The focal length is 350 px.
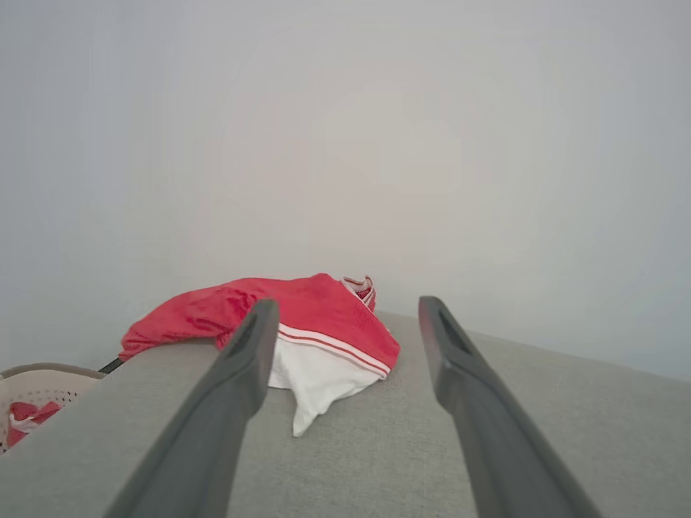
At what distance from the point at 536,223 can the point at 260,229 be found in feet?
1.635

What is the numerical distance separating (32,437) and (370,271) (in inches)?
19.99

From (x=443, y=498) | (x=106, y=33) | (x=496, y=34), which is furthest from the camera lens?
(x=106, y=33)

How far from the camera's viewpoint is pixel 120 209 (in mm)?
756

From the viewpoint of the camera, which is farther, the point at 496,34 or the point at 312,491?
the point at 496,34

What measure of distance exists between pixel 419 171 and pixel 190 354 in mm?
434

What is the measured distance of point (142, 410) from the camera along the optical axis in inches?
12.08

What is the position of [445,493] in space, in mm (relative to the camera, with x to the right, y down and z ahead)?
(70, 163, 244)

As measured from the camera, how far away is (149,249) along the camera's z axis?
2.575 feet

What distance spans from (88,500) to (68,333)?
0.604 meters

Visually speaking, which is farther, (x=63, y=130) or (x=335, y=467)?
(x=63, y=130)

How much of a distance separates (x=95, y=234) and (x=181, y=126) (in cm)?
29.1

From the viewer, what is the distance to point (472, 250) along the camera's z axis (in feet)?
2.016

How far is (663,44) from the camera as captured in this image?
0.450m

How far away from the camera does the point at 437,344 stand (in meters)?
0.082

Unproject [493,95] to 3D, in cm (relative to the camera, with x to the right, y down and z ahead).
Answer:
(22.5, -25.0, 52.3)

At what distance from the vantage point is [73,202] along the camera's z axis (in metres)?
0.658

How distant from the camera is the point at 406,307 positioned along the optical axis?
678 millimetres

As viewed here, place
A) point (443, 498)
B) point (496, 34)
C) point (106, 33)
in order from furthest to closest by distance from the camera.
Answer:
point (106, 33)
point (496, 34)
point (443, 498)

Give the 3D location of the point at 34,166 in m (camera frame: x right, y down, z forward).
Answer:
(-0.526, -0.157, 0.586)

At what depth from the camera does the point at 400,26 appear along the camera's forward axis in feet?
1.694

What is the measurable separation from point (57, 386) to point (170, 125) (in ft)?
1.707

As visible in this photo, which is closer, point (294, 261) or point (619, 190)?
point (619, 190)
